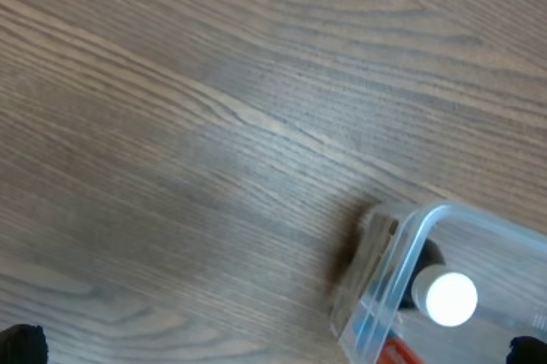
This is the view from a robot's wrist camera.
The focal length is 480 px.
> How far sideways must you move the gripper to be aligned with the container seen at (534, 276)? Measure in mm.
right 216 millimetres
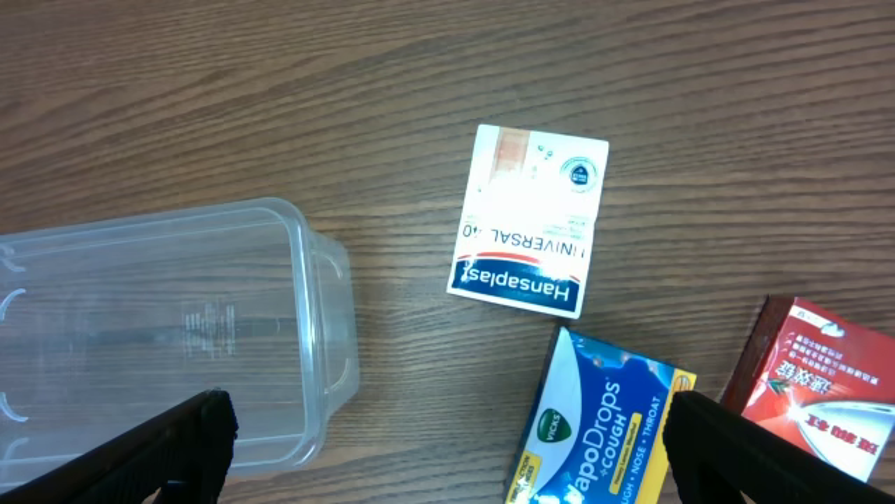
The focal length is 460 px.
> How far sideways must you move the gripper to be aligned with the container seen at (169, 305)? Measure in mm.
left 206 millimetres
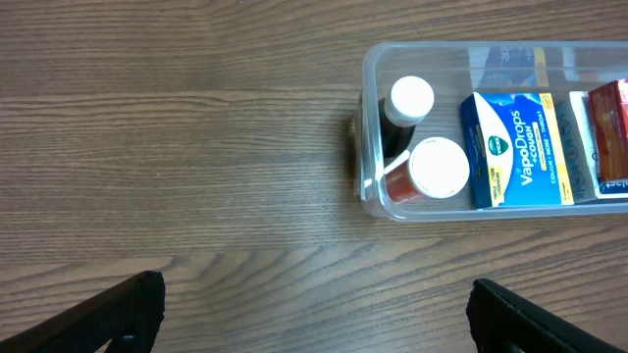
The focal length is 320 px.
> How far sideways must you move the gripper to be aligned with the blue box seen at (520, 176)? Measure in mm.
right 188 millimetres
